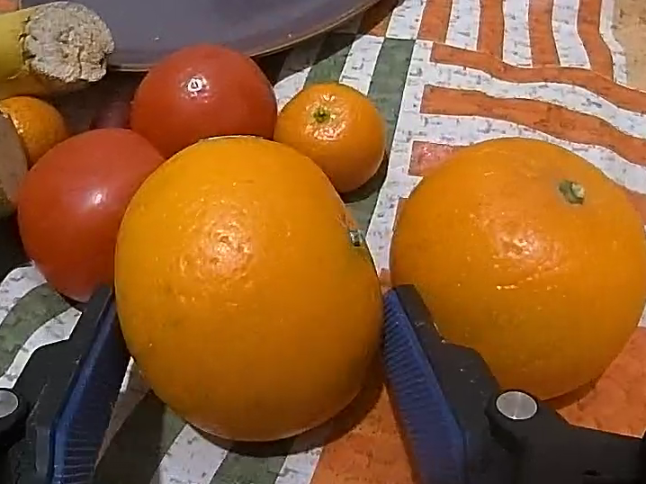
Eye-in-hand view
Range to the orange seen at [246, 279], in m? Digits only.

0.089

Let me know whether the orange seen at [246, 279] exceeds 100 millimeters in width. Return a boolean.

False

